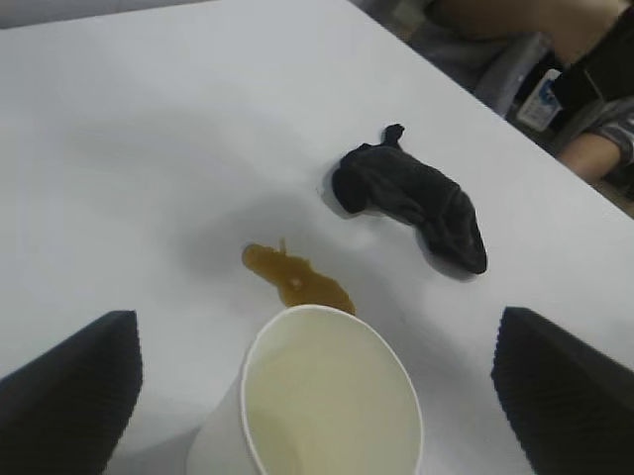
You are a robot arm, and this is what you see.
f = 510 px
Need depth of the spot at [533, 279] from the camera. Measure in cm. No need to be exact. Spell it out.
Forty-six centimetres.
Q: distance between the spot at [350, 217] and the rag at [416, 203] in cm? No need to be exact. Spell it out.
Six centimetres.
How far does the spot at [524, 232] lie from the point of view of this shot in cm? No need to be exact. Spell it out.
Fifty centimetres.
